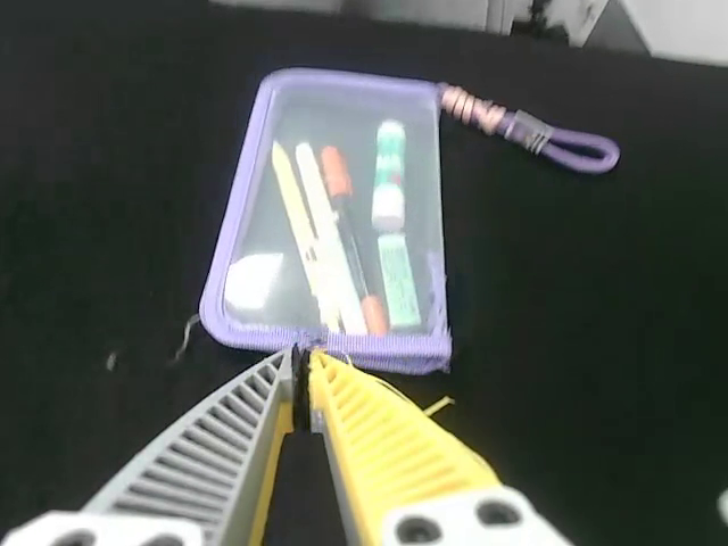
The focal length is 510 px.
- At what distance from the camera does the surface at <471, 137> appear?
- 420 mm
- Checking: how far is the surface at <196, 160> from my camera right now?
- 383 mm
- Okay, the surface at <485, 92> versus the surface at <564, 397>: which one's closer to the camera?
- the surface at <564, 397>
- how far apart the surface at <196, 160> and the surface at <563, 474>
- 315 mm
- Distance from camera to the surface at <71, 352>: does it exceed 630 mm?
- no
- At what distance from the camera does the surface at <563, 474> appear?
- 254 mm
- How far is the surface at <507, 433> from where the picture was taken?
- 268 mm
